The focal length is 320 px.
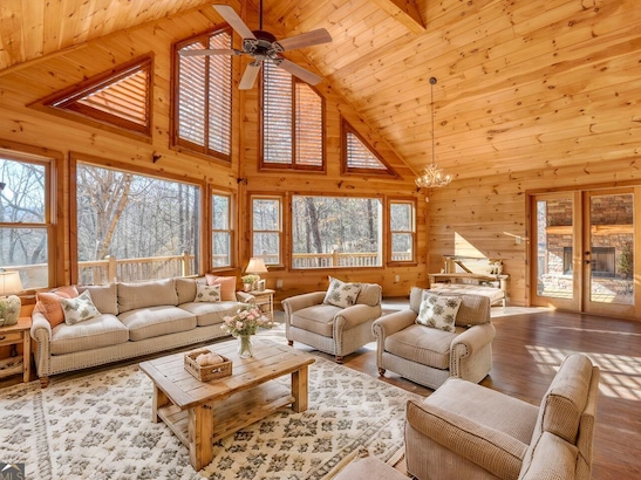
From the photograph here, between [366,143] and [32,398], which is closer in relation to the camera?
[32,398]

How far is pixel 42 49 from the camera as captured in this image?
350 centimetres

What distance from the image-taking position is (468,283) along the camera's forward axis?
22.3 ft

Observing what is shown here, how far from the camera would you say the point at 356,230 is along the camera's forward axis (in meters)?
8.07

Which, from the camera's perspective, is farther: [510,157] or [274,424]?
[510,157]

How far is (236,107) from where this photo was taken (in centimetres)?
607

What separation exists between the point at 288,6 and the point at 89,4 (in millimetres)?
3330

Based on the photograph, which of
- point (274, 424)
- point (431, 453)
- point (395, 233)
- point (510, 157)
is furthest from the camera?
point (395, 233)

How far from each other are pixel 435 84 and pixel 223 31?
3764mm

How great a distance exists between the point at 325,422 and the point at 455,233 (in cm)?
576

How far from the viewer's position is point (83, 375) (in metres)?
3.31

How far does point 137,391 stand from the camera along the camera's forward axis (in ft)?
9.74

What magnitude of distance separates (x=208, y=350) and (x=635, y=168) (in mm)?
6745

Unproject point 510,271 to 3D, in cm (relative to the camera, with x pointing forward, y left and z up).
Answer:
(649, -383, -62)

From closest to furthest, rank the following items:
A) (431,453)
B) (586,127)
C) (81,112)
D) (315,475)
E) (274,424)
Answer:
(431,453), (315,475), (274,424), (81,112), (586,127)

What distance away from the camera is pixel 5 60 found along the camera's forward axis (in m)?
3.22

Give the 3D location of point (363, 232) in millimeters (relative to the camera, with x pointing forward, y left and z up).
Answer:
(8055, -1086, 193)

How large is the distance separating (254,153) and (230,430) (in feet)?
16.5

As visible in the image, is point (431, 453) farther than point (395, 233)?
No

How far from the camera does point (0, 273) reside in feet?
10.2

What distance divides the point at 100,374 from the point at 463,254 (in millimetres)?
6610

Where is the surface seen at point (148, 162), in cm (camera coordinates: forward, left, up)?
(471, 248, 113)

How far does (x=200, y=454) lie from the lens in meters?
2.02
